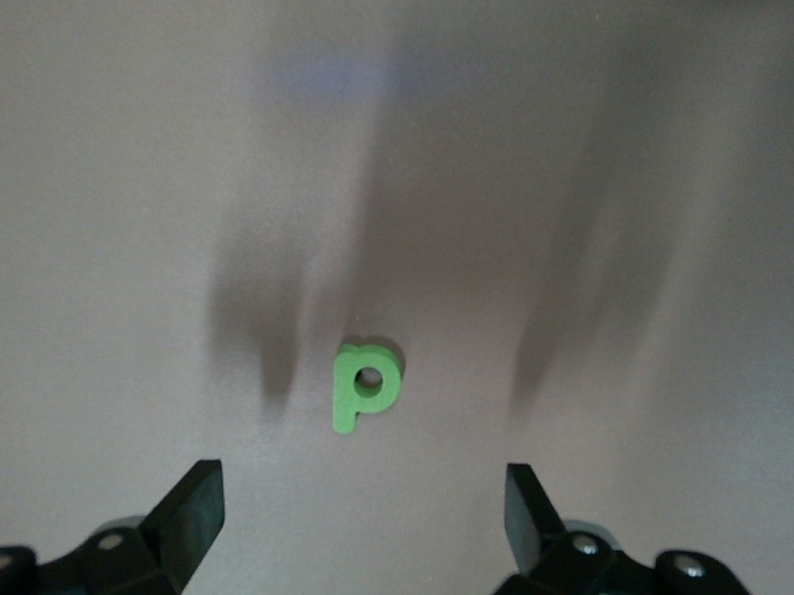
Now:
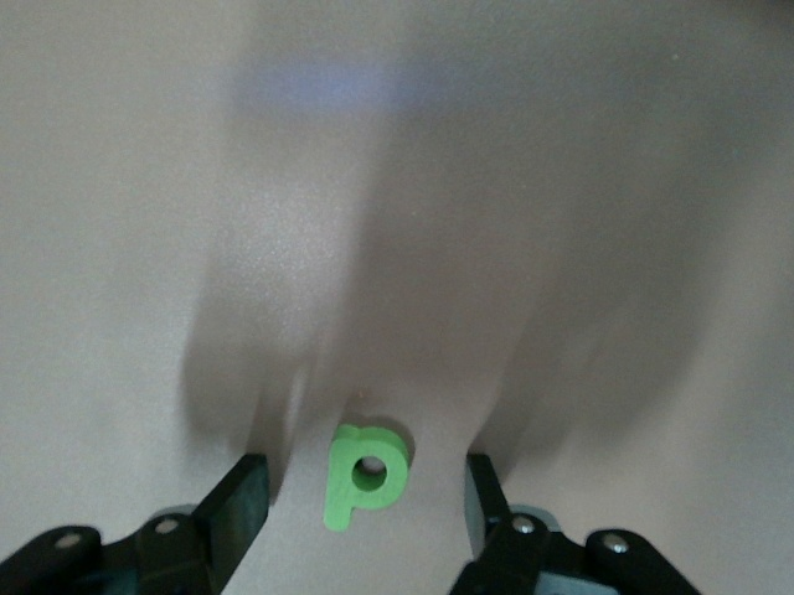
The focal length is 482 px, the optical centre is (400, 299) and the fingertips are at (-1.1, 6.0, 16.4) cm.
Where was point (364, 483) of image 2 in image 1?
[365, 391]
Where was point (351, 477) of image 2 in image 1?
[353, 386]
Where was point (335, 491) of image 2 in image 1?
[341, 399]
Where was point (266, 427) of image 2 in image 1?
[280, 348]
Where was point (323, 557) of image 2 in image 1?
[334, 459]
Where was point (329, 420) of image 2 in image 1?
[332, 341]
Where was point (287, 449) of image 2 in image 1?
[298, 367]
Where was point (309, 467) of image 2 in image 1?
[318, 383]
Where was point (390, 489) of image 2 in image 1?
[386, 394]
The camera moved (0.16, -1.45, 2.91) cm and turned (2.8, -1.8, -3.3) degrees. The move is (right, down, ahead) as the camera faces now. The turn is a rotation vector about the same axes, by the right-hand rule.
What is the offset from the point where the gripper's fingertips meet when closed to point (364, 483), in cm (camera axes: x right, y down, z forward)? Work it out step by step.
In image 1: (365, 391)
Lens distortion: small
With the camera's turn undone = (365, 391) rotated by (-2.8, 1.8, 3.3) degrees = (374, 414)
Parallax in y = 414 - 483 = -69 px
Pixels from centre = 414 - 299 = 115 px
Depth = (focal length × move down - pixels from centre × move ahead) / parallax = (482 × (-1.45) - 115 × 2.91) / (-69) = (-698.9 - 334.65) / (-69) = -1033.55 / (-69) = 15.0 cm
Right of the camera = (x - centre x) × depth / focal length = (364 - 400) × 15.0 / 482 = -1.1 cm
Down from the camera = (y - centre y) × depth / focal length = (483 - 299) × 15.0 / 482 = 5.7 cm
Offset = (right, down, depth) - fingertips = (-1.1, 5.7, 15.0) - (-1.1, 6.0, 16.4) = (0.0, -0.3, -1.4) cm
Would closing now pinch that exact spot? yes
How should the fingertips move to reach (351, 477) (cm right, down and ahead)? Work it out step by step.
In image 1: (353, 386)
Lens distortion: small
With the camera's turn undone = (353, 386) rotated by (-2.8, 1.8, 3.3) degrees = (362, 408)
Parallax in y = 408 - 477 = -69 px
Pixels from centre = 408 - 299 = 109 px
Depth = (focal length × move down - pixels from centre × move ahead) / parallax = (482 × (-1.45) - 109 × 2.91) / (-69) = (-698.9 - 317.19) / (-69) = -1016.09 / (-69) = 14.7 cm
Right of the camera = (x - centre x) × depth / focal length = (351 - 400) × 14.7 / 482 = -1.5 cm
Down from the camera = (y - centre y) × depth / focal length = (477 - 299) × 14.7 / 482 = 5.4 cm
Offset = (right, down, depth) - fingertips = (-1.5, 5.4, 14.7) - (-1.1, 6.0, 16.4) = (-0.4, -0.6, -1.7) cm
Would closing now pinch that exact spot? yes
